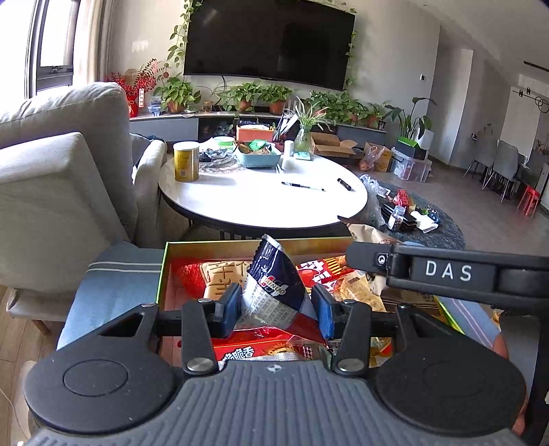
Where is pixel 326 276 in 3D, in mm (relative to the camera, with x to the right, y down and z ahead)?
(58, 52, 278)

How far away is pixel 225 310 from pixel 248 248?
0.591 feet

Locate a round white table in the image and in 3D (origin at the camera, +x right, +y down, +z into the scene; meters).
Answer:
(261, 195), at (-0.038, -0.101, 0.757)

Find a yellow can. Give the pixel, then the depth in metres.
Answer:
(186,161), 0.757 metres

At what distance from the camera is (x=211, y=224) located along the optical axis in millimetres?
632

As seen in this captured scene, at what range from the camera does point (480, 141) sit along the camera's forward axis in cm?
308.4

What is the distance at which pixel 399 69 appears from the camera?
2.37 metres

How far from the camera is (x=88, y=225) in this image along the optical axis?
0.33 metres

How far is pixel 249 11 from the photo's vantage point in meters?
1.66

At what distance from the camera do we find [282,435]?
3.8cm

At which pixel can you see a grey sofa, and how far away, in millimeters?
[62,164], 233 millimeters

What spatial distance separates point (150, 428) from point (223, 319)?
0.07 metres

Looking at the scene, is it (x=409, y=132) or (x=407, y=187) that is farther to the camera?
(x=409, y=132)

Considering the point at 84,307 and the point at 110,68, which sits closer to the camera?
the point at 84,307

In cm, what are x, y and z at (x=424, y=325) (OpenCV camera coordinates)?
(5.7, 3.6, 8.1)

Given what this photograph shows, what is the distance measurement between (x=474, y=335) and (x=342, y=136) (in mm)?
2459

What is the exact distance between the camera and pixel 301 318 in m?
0.12

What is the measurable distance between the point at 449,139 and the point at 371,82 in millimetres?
2002

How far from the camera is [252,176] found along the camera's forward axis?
875mm

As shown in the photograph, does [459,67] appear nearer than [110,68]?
No
